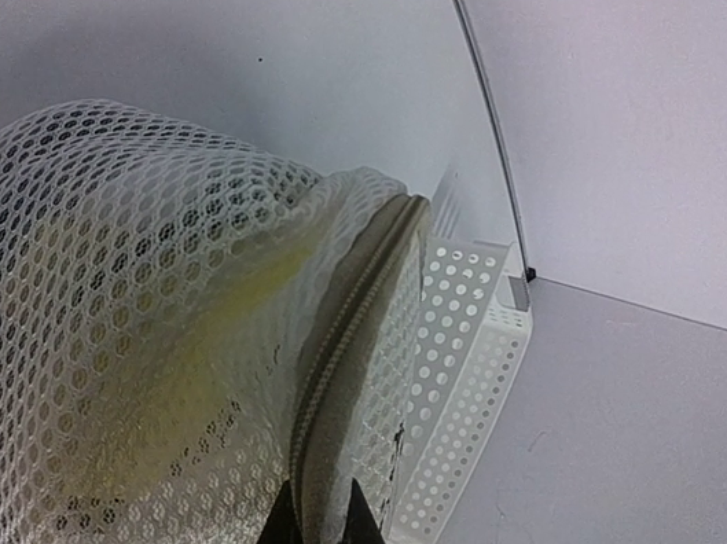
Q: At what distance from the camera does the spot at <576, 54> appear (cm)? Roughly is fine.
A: approx. 42 cm
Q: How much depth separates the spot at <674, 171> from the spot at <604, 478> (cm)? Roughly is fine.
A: approx. 19 cm
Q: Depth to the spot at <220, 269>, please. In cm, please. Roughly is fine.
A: approx. 13 cm
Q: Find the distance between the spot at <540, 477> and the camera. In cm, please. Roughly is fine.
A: approx. 72 cm
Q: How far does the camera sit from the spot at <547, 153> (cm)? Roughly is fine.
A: approx. 58 cm
